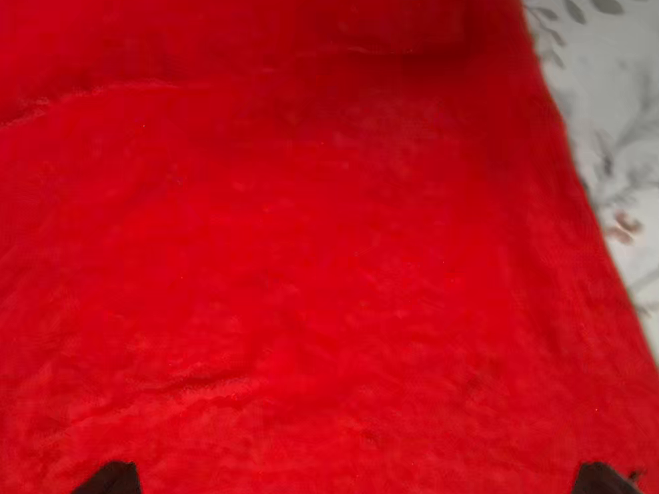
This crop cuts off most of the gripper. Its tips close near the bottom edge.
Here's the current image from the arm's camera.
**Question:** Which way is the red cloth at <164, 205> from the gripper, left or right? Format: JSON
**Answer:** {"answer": "left"}

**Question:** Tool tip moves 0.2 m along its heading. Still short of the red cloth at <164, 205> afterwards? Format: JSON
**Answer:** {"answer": false}

